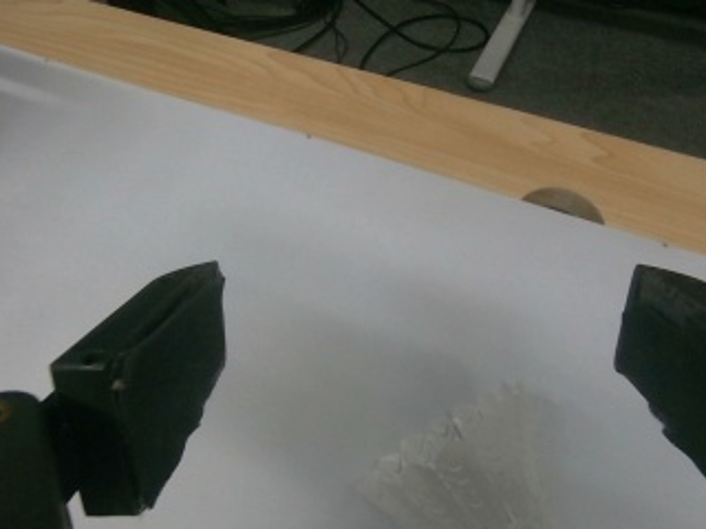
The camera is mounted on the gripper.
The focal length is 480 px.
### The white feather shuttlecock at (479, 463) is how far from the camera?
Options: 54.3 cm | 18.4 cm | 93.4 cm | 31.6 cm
18.4 cm

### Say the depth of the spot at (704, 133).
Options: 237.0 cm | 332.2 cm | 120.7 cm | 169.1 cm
120.7 cm

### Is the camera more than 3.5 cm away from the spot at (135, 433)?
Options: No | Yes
Yes

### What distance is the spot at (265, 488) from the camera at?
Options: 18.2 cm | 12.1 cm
18.2 cm

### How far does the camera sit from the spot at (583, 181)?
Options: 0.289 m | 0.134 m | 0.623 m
0.289 m

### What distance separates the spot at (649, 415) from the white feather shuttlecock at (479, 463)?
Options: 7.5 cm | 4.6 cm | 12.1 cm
7.5 cm

